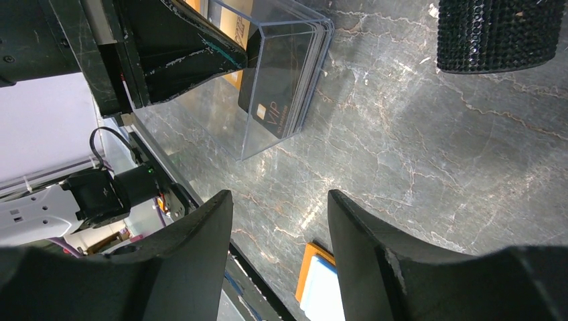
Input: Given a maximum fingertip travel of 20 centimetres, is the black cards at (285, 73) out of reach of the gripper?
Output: no
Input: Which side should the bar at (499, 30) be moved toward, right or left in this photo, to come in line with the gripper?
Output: left
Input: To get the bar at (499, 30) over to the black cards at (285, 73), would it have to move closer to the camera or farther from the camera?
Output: farther
